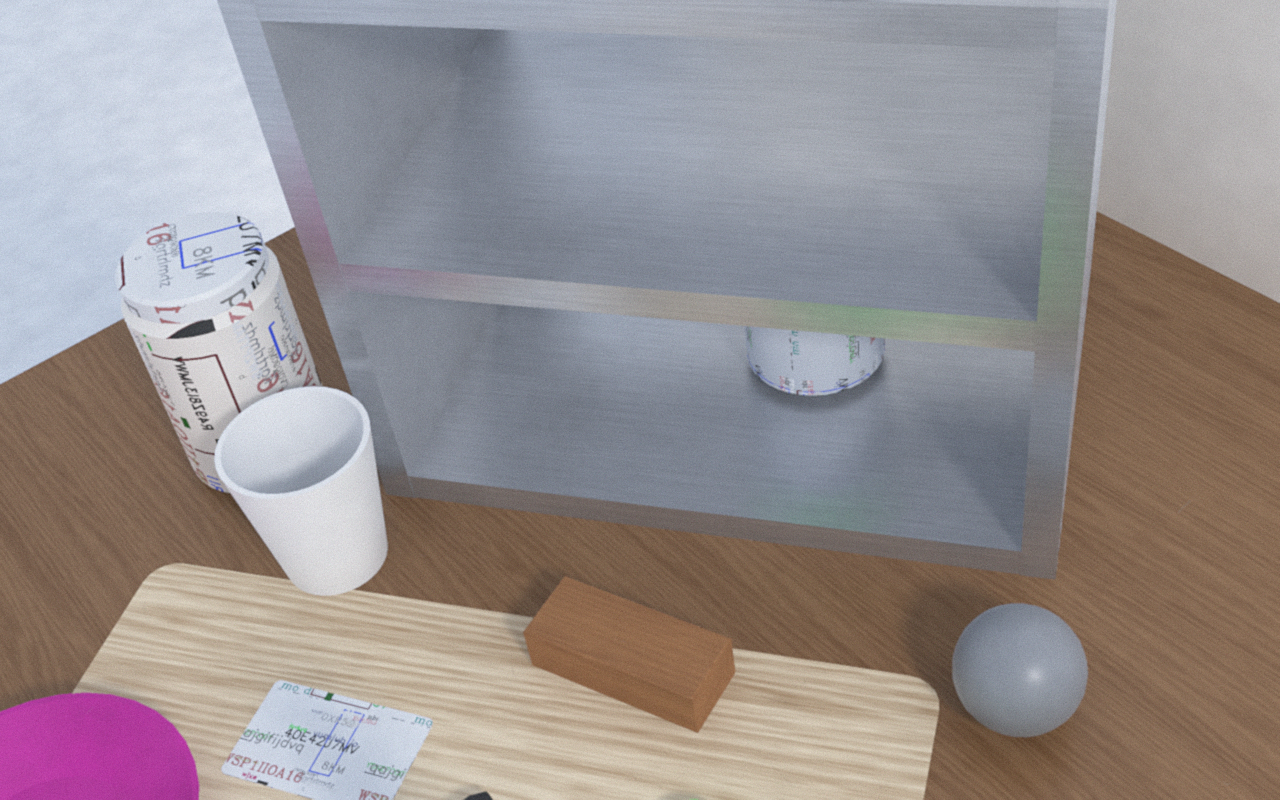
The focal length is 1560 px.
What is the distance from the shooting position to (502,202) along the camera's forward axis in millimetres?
743

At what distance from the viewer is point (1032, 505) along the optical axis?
71.1 centimetres

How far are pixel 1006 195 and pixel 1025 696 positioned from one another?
0.22 m

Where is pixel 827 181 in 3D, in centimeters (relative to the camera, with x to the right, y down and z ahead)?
(8.7, -10.1, 72.3)

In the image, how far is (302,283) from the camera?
0.98m

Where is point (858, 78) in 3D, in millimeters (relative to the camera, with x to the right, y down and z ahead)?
(109, -161, 782)

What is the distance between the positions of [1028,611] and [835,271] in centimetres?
16.7

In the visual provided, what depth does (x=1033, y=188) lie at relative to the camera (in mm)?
701

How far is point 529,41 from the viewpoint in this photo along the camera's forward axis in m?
0.85

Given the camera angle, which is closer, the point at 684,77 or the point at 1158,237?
the point at 684,77

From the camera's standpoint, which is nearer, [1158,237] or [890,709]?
[890,709]

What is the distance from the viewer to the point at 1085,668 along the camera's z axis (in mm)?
660

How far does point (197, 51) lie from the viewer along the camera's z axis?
2855 mm

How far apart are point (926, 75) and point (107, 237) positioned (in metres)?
1.95

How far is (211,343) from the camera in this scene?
0.77 metres

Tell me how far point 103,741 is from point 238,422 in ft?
0.53

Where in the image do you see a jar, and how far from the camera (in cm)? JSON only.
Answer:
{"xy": [211, 325], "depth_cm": 76.7}

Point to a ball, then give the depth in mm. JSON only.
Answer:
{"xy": [1019, 670], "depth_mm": 646}

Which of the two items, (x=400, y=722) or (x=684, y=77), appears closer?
(x=400, y=722)
